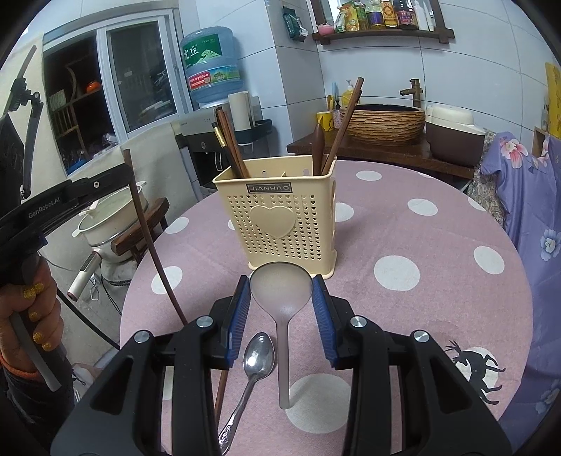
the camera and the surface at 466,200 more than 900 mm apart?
Nope.
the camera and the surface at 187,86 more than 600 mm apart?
Yep.
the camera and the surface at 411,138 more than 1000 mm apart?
Nope.
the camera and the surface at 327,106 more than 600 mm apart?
Yep.
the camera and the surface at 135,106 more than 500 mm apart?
Yep.
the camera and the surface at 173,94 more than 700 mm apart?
Yep.
